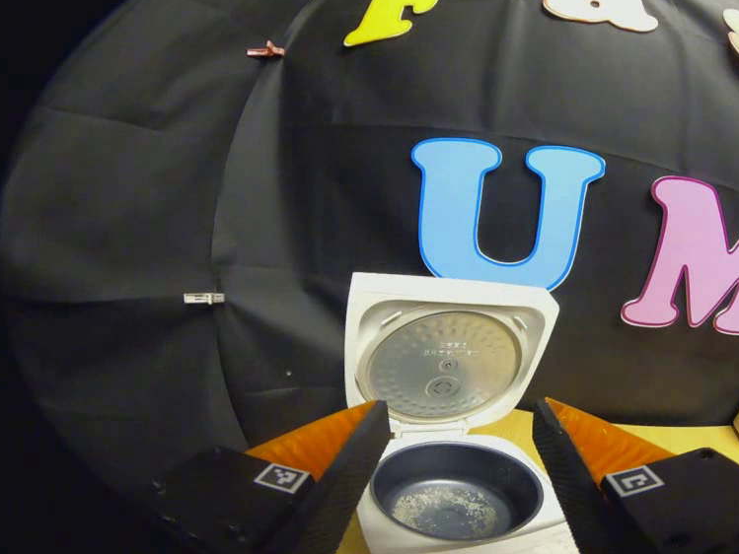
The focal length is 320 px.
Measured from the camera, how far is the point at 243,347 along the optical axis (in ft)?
2.562

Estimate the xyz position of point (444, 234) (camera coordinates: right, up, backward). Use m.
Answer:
(0.134, 0.088, -0.552)

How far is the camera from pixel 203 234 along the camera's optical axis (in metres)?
0.681

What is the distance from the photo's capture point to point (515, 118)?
0.424 metres

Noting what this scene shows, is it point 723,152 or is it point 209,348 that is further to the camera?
point 209,348

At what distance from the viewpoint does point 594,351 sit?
18.67 inches

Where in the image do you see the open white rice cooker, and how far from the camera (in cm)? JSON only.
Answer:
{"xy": [451, 433], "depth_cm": 39.6}

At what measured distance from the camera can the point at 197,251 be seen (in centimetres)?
67.4

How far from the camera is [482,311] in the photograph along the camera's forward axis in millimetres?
315

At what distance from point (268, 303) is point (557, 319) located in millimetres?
668

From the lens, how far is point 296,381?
851 mm

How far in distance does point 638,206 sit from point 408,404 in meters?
0.486

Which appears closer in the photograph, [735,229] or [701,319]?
[735,229]

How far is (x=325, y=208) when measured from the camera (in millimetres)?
705

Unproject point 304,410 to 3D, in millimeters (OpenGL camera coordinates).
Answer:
(-223, -449, -870)

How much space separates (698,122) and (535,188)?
1.108 ft

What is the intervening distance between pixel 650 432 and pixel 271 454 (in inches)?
33.51

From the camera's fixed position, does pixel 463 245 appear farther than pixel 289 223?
No
